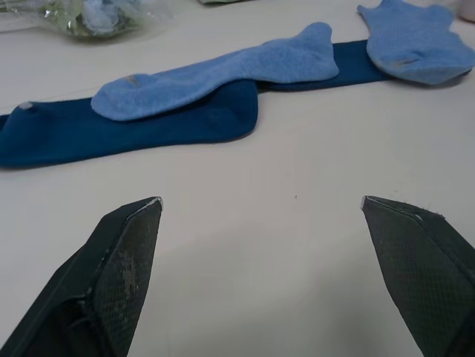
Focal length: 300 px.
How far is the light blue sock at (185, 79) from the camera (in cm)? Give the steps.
Real size: about 21.5 cm
Opposite edges: (92, 99), (333, 48)
Size in pixels = sqrt((333 - 92)^2 + (99 - 48)^2) = 246 px
Distance from the camera = focal length * real size / size in pixels = 300 * 21.5 / 246 = 26.2 cm
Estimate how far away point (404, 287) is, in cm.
7.8
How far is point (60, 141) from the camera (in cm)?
20.1
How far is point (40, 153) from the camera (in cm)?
19.2
